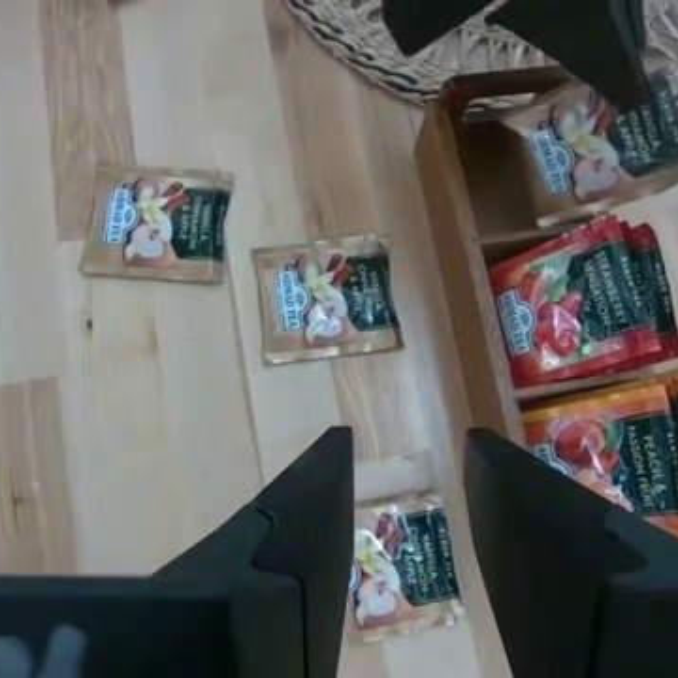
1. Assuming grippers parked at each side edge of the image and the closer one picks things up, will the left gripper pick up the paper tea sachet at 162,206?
Yes
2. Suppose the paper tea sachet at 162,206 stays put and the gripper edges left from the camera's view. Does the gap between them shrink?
Yes
